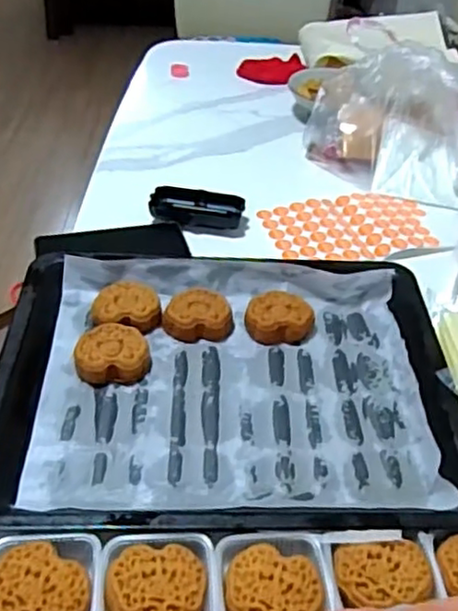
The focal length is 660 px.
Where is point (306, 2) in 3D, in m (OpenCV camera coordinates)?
(0.204, -0.795, 1.713)

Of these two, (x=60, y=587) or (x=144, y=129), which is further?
(x=144, y=129)

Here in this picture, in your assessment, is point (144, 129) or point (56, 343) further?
point (144, 129)

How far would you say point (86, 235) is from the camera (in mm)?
743

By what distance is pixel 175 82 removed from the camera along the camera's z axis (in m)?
1.08

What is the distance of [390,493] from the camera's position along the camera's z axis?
51.2 centimetres

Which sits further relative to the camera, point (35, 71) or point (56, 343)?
point (35, 71)

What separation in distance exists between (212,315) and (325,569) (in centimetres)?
26.2

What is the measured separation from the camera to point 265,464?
530mm

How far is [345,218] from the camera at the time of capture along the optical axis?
31.26 inches

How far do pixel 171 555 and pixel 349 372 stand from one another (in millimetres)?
250

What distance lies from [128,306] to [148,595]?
281mm

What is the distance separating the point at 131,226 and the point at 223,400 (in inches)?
10.96

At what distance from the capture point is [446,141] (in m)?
0.84

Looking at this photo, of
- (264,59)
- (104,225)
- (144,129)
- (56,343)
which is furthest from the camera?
(264,59)

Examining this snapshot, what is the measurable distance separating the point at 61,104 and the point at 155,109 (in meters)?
1.61

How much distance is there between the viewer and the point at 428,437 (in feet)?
1.80

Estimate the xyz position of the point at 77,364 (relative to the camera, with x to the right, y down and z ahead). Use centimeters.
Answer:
(-13.2, 5.2, 58.0)

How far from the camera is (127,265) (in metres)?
0.67

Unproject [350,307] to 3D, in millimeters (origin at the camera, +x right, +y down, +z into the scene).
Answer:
(126, 2, 677)

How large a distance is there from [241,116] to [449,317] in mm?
504

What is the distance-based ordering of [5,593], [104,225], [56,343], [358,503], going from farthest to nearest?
[104,225], [56,343], [358,503], [5,593]

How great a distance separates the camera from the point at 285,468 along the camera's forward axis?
0.53m
